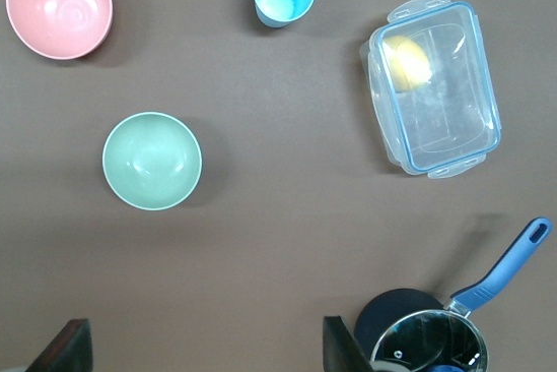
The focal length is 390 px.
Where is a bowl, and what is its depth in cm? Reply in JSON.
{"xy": [60, 2], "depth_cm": 54.0}
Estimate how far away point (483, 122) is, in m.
0.54
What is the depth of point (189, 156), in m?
0.58
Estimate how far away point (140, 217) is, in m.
0.61
